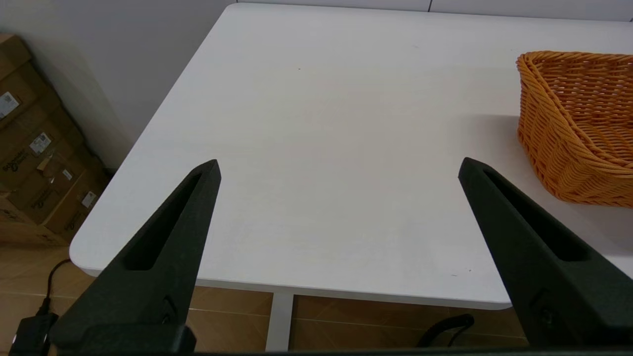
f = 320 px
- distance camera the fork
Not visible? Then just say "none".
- none
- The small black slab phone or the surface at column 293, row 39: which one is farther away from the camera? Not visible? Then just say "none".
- none
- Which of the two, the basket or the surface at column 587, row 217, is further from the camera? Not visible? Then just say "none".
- The surface at column 587, row 217
